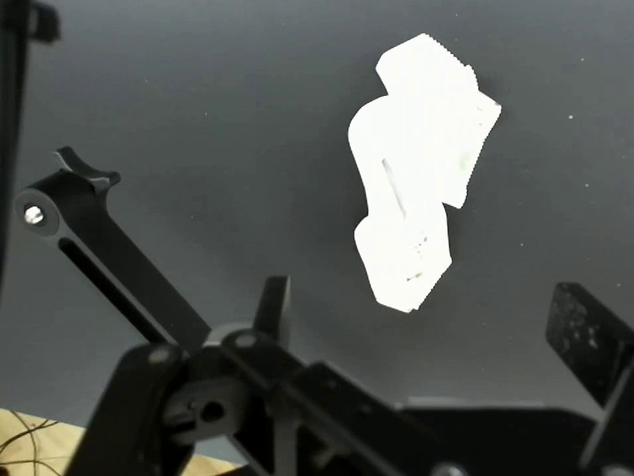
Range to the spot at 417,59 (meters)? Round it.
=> 0.38 meters
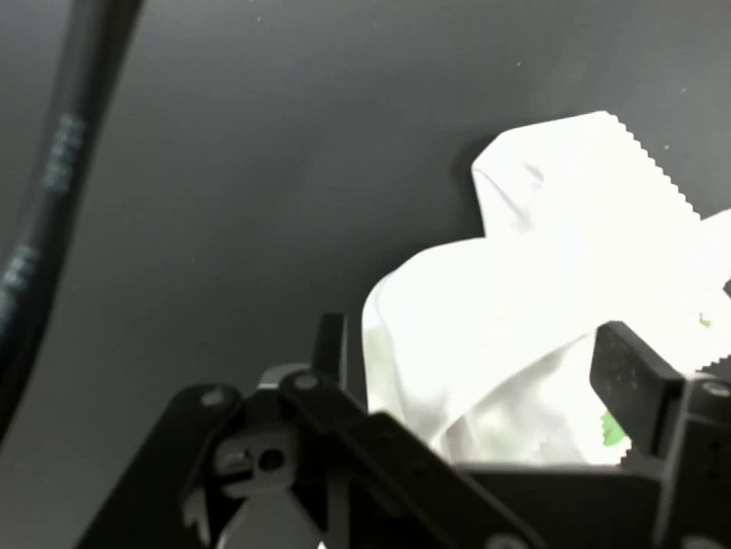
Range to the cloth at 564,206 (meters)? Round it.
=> 0.16 meters
